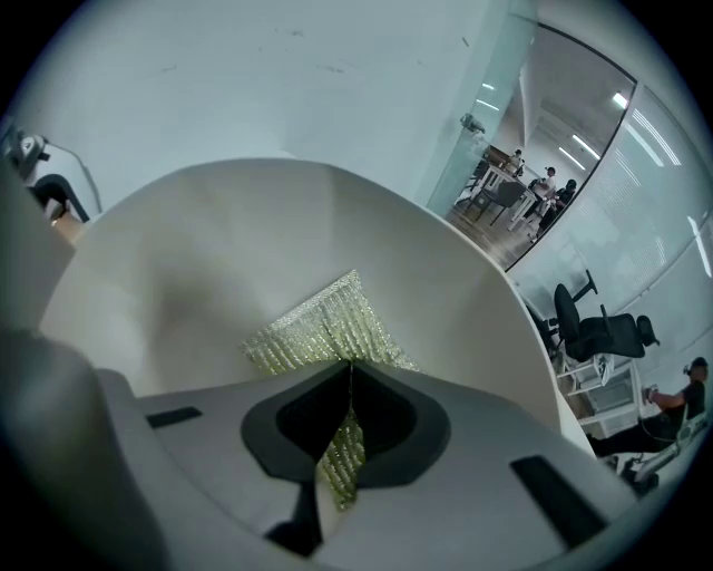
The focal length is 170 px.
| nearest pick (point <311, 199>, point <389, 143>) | point <311, 199> |
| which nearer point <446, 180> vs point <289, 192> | point <289, 192> |
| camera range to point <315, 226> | 12 centimetres |
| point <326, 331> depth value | 11 centimetres |
